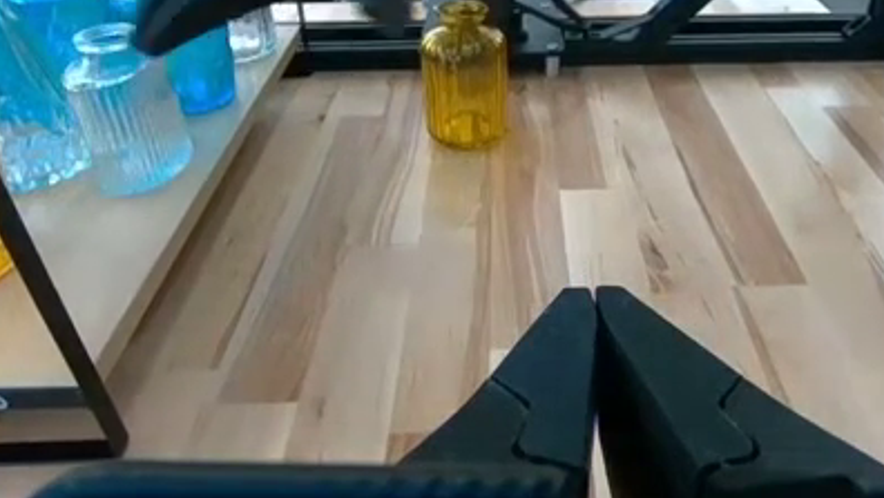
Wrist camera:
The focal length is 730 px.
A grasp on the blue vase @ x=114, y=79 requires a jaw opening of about 5.1 centimeters.
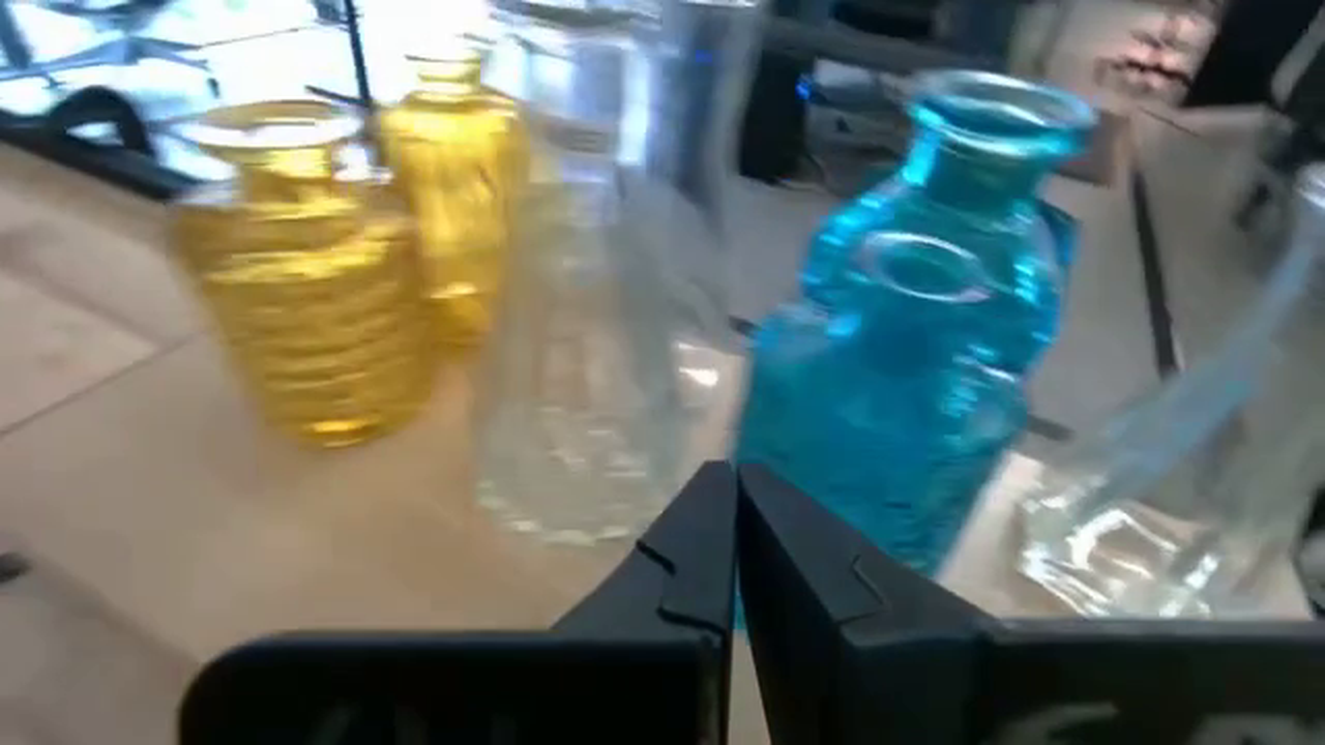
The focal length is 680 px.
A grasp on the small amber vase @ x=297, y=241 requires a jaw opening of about 6.1 centimeters.
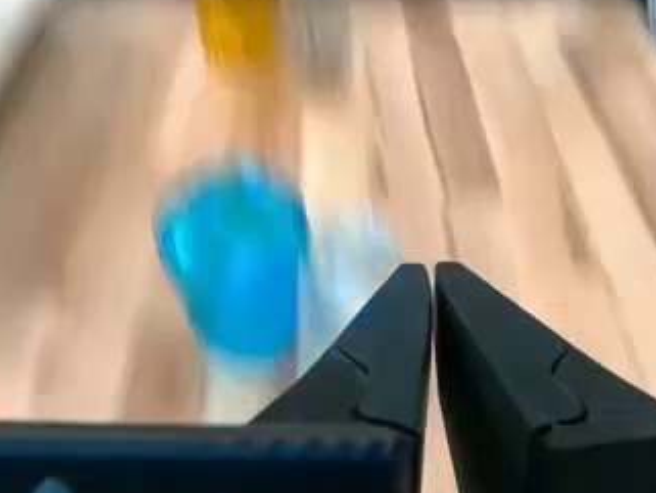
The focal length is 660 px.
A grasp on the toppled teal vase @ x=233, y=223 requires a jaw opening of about 6.5 centimeters.
